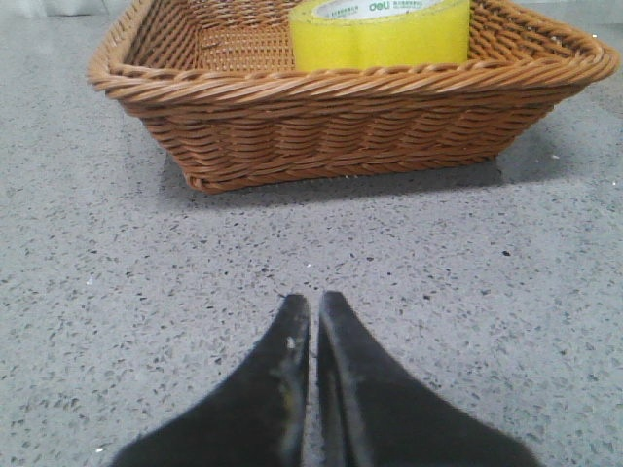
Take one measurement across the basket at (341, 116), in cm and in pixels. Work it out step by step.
Physical size: about 19.7 cm
Edges: (107, 96), (569, 96)
Size in pixels = 569 - 107 = 462 px
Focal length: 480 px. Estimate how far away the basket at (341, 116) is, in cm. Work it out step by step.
Depth = focal length * physical size / size in pixels = 480 * 19.7 / 462 = 20.5 cm
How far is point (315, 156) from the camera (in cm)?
23.2
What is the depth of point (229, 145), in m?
0.21
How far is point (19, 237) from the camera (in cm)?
21.3
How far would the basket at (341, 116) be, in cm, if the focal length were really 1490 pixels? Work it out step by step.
Depth = focal length * physical size / size in pixels = 1490 * 19.7 / 462 = 63.5 cm
